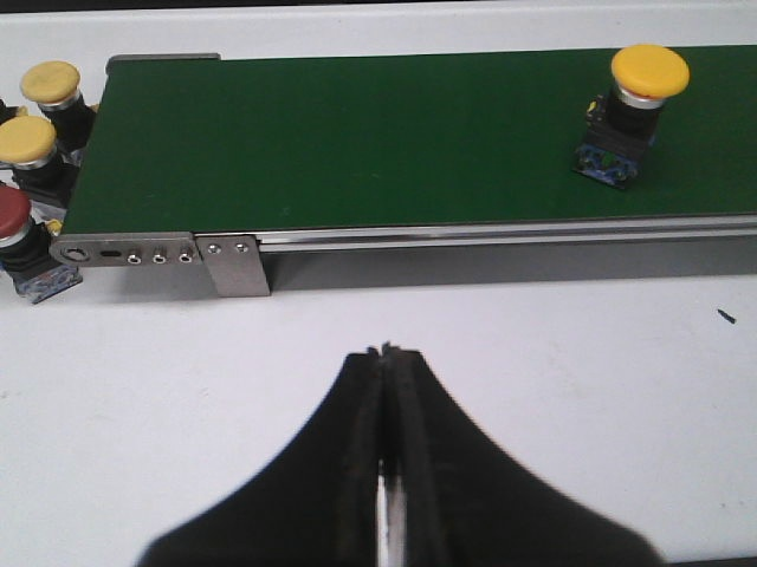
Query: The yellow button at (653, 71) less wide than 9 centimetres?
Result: Yes.
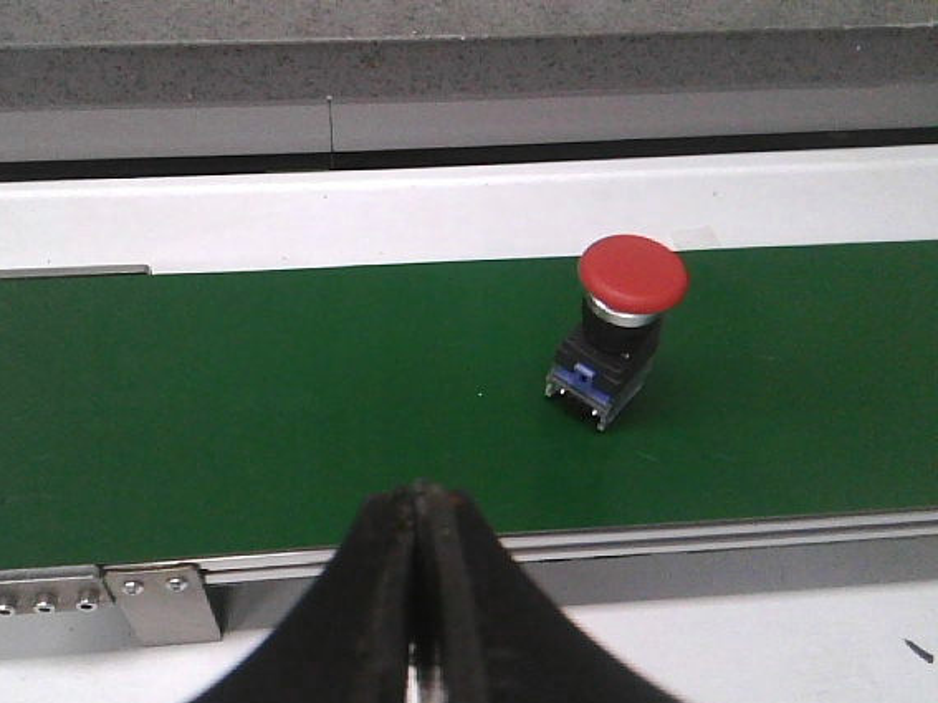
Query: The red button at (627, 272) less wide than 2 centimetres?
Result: No.
